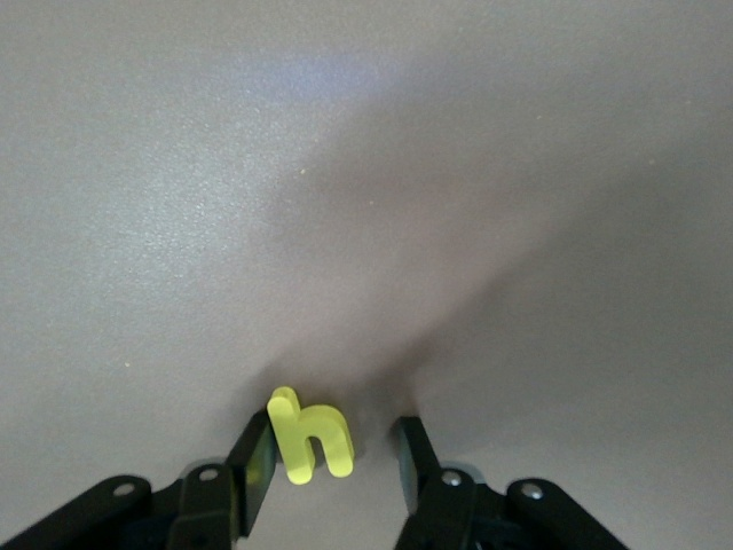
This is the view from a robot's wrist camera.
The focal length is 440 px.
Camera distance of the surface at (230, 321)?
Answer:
Maybe 14.7 centimetres.
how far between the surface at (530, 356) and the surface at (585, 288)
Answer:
I get 2.8 centimetres.
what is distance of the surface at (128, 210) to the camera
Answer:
Somewhere near 14.1 centimetres.
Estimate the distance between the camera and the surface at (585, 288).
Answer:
13.9 centimetres, roughly.
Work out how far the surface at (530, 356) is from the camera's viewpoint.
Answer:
Maybe 14.5 centimetres.
